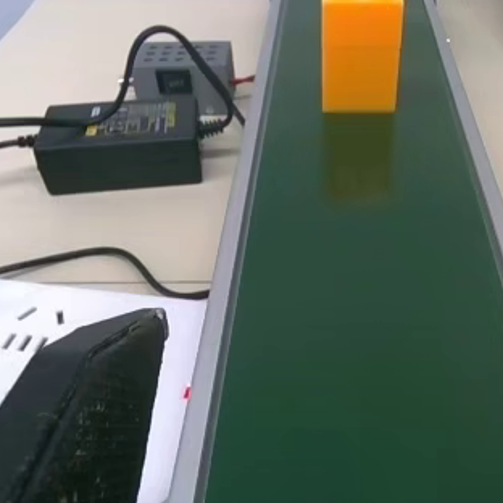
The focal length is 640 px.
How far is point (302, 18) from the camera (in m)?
0.360
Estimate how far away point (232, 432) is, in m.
0.152
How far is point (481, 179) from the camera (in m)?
0.235
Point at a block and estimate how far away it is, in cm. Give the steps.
Position in the image: (363, 18)
Edges: (323, 45), (400, 45)
Size in pixels = 400 - 323 = 77 px
True size ~ 3.1 cm
Depth = focal length * true size / size in pixels = 640 * 3.1 / 77 = 25.8 cm
